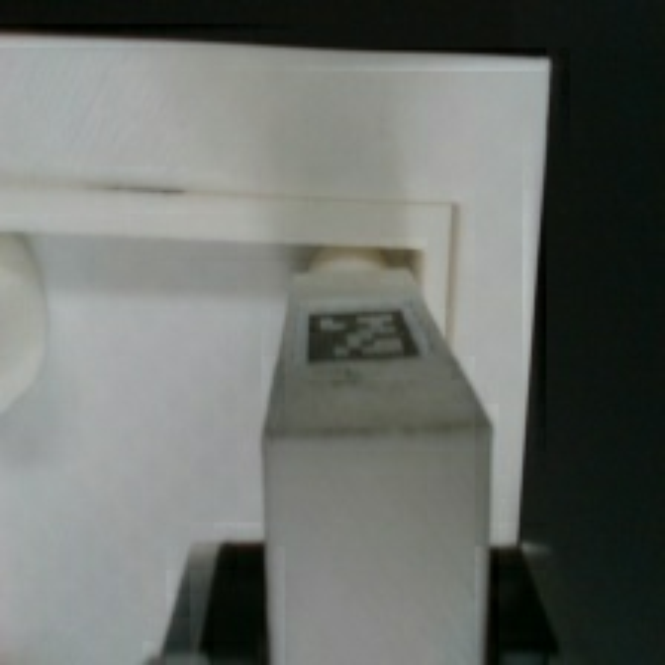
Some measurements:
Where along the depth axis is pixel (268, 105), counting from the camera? 11.5 cm.
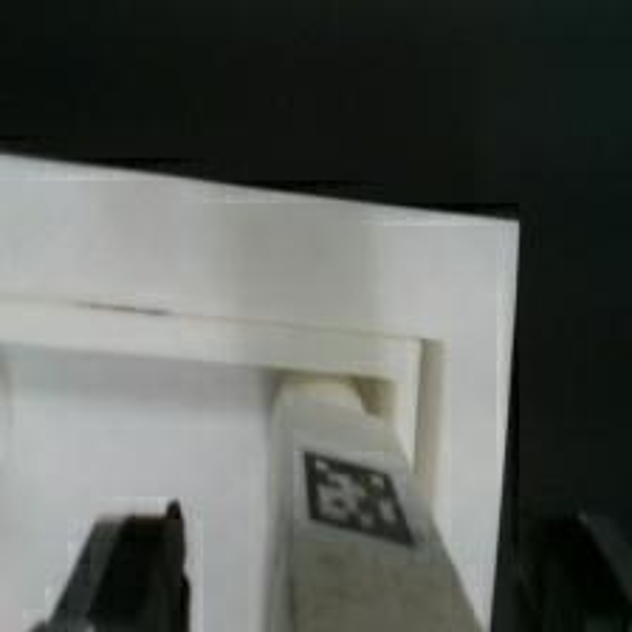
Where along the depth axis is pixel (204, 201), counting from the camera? 11.5 cm.
